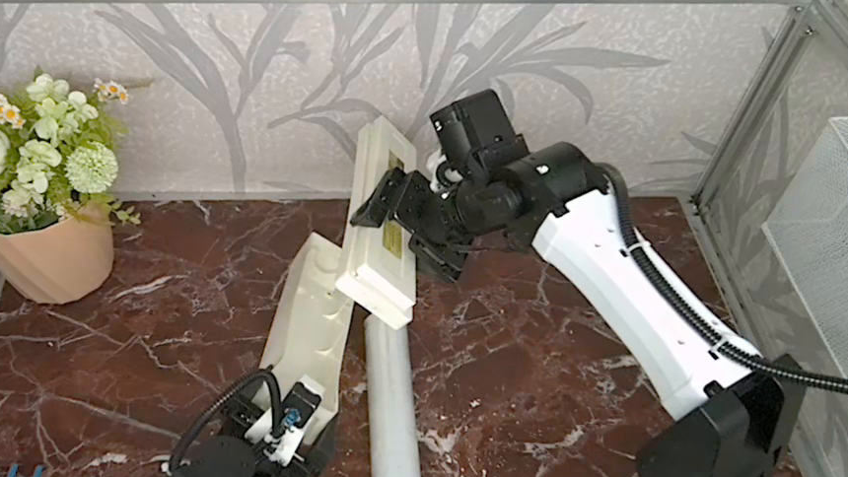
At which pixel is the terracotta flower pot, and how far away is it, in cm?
(68, 258), 97.0 cm
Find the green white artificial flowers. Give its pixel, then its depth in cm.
(47, 155), 88.3 cm
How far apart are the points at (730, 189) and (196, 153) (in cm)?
89.2
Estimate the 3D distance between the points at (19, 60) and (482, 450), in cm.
86.0
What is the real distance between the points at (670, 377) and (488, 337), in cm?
52.9
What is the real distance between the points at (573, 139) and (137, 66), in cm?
70.1
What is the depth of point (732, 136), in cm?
115.7
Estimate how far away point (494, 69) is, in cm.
109.1
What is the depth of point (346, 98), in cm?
113.0
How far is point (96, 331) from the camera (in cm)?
106.8
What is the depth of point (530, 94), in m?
1.13
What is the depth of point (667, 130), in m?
1.17
